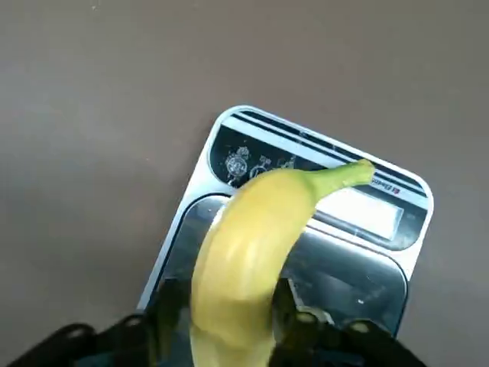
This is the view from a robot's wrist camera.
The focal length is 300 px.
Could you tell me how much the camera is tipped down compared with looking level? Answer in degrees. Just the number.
85
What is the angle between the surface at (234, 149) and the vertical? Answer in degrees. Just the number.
86
